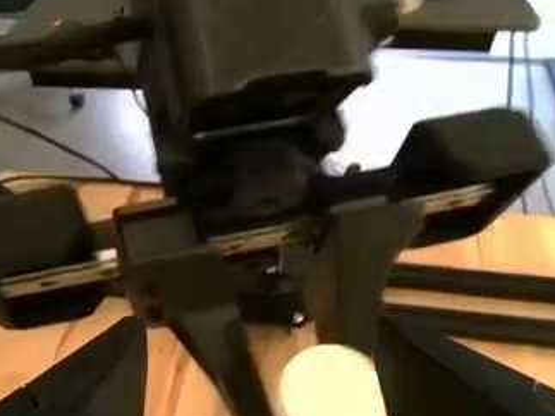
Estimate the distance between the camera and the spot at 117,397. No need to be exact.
8 cm
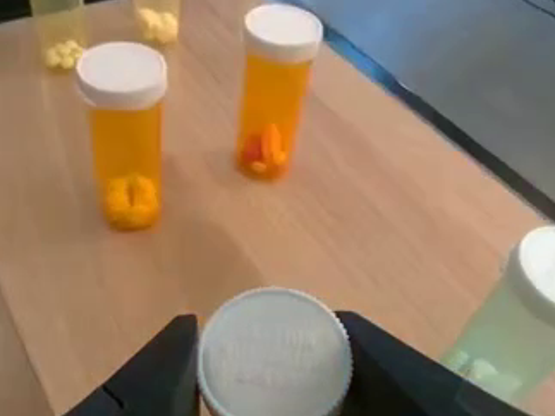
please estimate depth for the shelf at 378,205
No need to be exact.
23 cm
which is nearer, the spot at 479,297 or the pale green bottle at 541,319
the pale green bottle at 541,319
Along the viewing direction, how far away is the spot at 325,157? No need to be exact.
24 cm
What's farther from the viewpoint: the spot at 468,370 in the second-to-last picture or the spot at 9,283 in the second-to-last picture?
the spot at 9,283 in the second-to-last picture
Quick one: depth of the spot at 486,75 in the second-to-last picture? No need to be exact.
262 cm
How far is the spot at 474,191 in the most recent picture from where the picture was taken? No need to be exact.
24 cm
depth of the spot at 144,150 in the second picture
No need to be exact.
18 cm
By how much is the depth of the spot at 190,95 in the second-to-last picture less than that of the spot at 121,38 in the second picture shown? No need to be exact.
15 cm
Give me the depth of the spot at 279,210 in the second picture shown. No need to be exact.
22 cm
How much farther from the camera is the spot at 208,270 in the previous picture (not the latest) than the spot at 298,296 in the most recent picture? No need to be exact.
6 cm
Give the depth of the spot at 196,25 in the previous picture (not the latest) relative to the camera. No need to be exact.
12 cm
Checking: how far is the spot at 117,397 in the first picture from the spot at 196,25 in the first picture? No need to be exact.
8 cm
